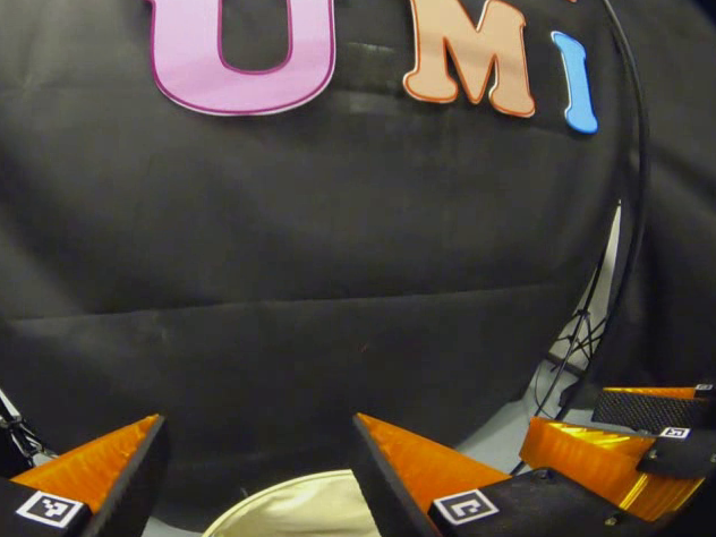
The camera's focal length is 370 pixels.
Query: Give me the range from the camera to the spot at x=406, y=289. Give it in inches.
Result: 23.3 in.
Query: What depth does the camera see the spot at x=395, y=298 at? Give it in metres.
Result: Estimated at 0.586 m.
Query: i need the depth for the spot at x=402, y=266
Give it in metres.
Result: Depth: 0.574 m.
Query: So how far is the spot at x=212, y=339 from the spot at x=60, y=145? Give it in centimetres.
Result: roughly 37.0 cm
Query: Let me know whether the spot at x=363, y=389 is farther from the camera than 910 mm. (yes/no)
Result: No
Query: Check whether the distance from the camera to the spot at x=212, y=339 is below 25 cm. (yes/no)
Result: No
